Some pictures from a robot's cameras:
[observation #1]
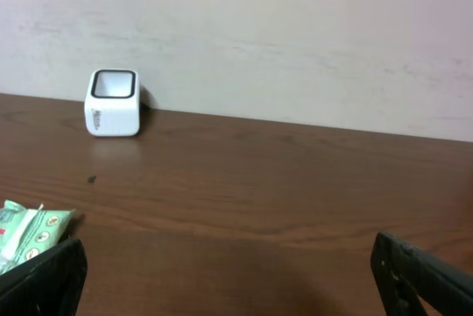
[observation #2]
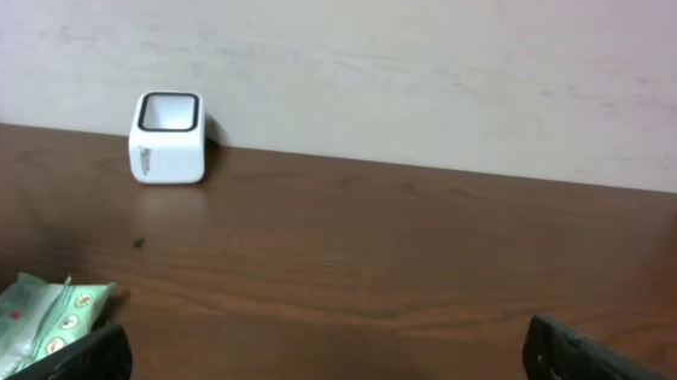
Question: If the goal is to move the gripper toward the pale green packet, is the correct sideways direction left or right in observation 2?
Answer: left

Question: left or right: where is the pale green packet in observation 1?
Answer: left

